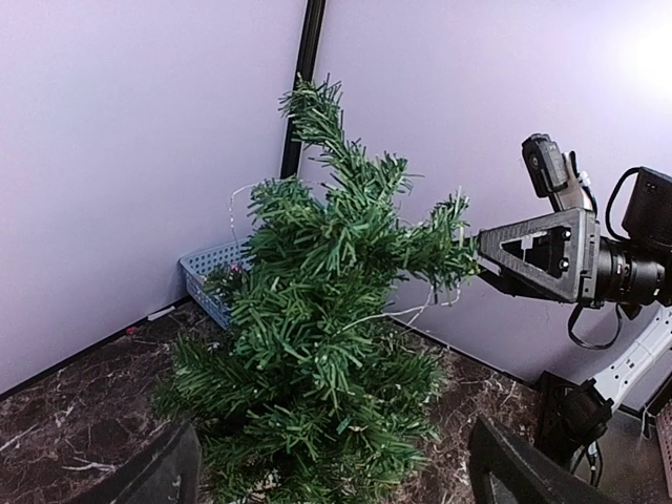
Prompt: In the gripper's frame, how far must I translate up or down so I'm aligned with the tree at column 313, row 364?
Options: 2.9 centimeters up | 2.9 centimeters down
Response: 2.9 centimeters down

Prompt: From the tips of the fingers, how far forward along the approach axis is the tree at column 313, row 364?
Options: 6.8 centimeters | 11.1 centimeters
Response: 6.8 centimeters

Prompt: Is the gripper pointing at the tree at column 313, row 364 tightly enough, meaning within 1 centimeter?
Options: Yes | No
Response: No

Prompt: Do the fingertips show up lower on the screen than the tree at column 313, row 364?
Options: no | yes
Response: yes

